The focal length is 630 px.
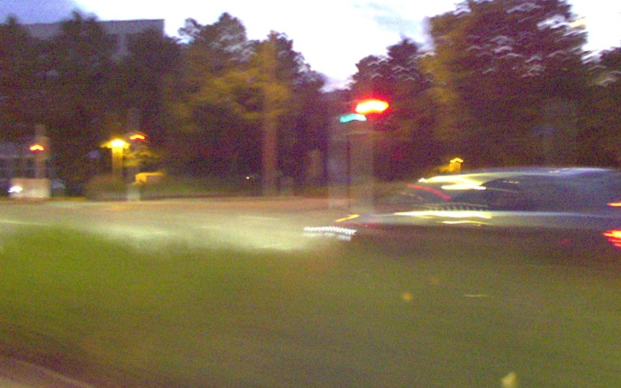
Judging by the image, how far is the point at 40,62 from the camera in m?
47.5

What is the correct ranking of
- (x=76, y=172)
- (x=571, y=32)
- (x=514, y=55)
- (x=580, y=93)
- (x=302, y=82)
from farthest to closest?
(x=302, y=82) → (x=76, y=172) → (x=514, y=55) → (x=571, y=32) → (x=580, y=93)

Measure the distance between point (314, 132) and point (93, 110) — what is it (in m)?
16.5

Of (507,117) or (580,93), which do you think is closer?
(580,93)

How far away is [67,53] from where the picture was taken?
162 ft

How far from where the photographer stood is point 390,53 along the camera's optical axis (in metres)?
48.7

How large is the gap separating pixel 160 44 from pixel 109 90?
552cm

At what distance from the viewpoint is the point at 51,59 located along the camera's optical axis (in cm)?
5161

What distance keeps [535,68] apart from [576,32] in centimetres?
287

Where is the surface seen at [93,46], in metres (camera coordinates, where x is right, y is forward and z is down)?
(-16.47, 48.88, -10.92)

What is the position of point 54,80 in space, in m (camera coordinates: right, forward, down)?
(-19.71, 49.82, -8.56)

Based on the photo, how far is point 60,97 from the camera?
171 ft

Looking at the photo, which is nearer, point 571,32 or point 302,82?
point 571,32

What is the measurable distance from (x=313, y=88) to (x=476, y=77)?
3002cm

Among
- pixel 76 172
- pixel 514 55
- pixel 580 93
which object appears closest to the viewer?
pixel 580 93

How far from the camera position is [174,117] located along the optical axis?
1609 inches

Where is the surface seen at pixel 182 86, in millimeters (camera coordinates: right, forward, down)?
(-8330, 41786, -6847)

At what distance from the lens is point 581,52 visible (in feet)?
85.4

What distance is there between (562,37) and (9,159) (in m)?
47.5

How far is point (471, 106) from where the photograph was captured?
27.4 meters

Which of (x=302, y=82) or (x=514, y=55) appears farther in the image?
(x=302, y=82)

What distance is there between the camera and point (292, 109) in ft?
143

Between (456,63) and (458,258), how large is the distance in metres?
23.6
